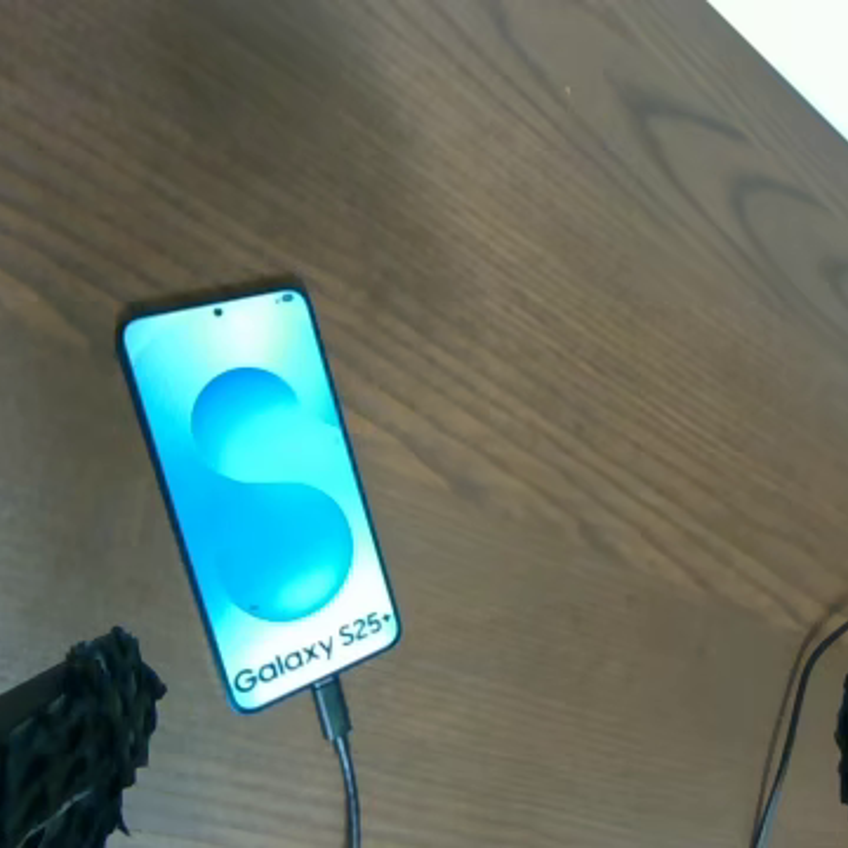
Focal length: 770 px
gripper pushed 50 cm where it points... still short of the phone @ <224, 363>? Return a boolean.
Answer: False
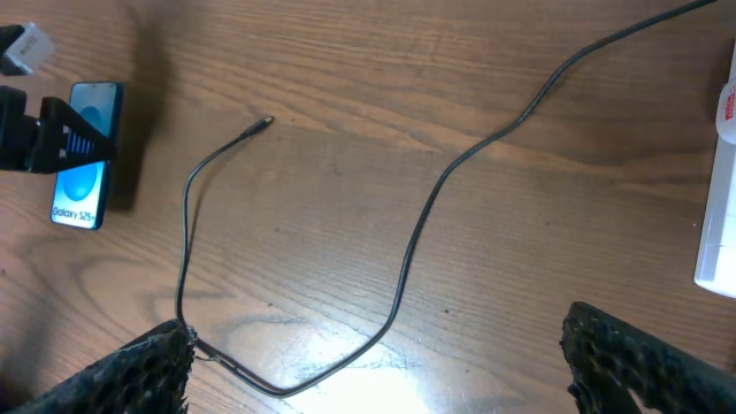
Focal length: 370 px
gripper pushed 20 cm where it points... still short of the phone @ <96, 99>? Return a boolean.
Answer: True
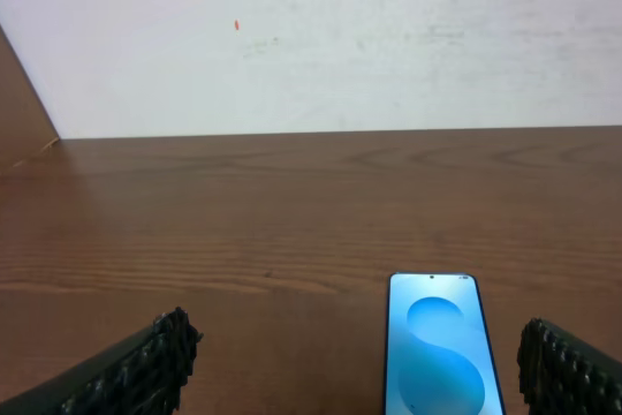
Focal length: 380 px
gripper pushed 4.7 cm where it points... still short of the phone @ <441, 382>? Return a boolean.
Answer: True
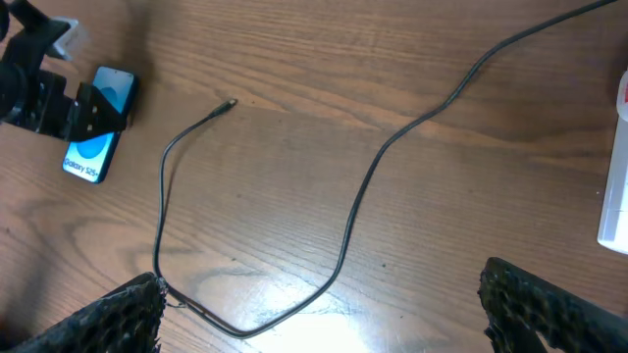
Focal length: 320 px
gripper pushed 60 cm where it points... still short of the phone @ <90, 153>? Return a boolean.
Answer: False
